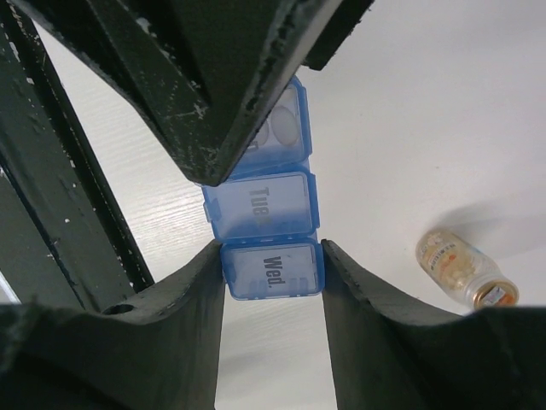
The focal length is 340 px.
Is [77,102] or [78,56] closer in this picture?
[78,56]

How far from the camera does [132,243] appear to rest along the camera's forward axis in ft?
1.13

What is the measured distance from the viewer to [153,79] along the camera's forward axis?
2.72 inches

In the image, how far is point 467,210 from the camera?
0.35m

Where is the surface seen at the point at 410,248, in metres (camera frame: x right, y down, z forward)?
(0.144, 0.044, 0.358)

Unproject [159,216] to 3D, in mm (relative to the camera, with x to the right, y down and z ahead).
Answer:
(-118, 9, 334)

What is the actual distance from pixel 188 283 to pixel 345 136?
258 mm

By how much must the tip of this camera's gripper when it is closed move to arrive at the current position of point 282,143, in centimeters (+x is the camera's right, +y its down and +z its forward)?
(0.3, -3.8, -4.1)

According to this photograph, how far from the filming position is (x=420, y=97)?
309 millimetres

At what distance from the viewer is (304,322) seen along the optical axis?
1.247ft

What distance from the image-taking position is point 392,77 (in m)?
0.30

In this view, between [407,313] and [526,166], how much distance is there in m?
0.36

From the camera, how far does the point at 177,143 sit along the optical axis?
0.08 metres

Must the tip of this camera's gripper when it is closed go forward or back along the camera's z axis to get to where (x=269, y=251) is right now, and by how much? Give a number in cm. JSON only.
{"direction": "back", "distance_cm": 2.3}

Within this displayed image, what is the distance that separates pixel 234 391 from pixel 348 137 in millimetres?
328

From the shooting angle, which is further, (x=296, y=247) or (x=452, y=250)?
(x=452, y=250)

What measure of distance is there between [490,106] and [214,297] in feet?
1.08

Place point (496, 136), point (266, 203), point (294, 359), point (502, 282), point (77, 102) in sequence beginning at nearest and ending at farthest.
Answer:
point (266, 203) < point (502, 282) < point (77, 102) < point (496, 136) < point (294, 359)

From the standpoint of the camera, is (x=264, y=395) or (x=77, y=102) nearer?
(x=77, y=102)

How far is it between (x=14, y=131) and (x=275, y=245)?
0.31 meters

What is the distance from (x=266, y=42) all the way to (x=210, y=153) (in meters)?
0.04

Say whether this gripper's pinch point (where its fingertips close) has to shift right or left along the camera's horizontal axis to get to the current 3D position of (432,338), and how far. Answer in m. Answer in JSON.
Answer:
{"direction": "right", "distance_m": 0.023}

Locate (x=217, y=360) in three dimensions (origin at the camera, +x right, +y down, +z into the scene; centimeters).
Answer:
(-2.1, 5.3, 11.6)

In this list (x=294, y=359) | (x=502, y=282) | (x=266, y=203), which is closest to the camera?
(x=266, y=203)

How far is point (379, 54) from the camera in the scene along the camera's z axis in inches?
11.64

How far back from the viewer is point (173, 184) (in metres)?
0.32

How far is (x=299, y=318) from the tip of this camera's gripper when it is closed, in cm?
25.4
